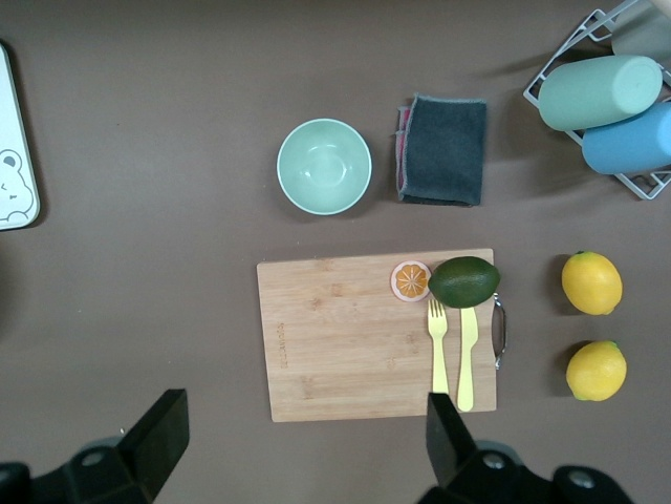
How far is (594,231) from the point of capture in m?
0.563

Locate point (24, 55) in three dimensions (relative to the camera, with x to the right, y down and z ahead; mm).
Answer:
(-440, -279, 565)

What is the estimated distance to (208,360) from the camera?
1.988 feet

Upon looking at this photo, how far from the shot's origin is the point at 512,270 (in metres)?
0.573

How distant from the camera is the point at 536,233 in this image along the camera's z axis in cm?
56.6

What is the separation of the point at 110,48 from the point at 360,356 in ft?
1.825

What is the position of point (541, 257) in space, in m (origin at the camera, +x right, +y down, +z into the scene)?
(0.287, 0.006, 0.570)

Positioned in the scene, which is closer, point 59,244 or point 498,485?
point 498,485

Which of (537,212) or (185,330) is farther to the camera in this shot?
(185,330)

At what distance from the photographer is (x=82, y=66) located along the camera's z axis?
0.564 metres

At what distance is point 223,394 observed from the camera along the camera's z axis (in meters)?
0.611

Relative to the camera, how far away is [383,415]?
59.4 centimetres

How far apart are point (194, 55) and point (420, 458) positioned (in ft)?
2.196

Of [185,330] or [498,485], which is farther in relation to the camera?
[185,330]

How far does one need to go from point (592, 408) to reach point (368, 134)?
1.694 ft

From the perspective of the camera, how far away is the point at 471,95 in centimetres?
54.9

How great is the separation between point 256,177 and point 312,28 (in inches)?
8.49
